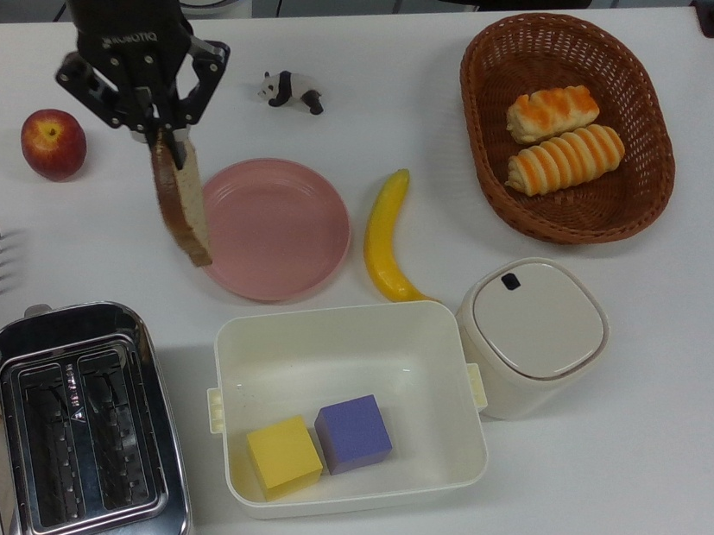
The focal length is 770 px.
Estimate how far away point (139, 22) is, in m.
0.50
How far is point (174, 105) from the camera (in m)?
0.59
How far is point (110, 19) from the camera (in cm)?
49.8
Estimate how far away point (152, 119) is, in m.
0.61
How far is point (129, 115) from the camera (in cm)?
58.1
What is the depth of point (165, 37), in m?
0.53
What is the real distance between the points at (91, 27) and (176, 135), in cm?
11.3
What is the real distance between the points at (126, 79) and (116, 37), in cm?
4.8
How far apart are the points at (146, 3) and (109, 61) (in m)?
0.06
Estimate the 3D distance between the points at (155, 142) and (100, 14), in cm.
12.8
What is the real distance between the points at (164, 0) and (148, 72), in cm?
5.5
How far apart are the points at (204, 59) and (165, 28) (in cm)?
3.6
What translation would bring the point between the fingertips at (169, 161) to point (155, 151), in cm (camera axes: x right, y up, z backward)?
-0.9, 0.5, 1.7
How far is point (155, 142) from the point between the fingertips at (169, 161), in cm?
2.2
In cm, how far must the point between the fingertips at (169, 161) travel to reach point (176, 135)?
3.3
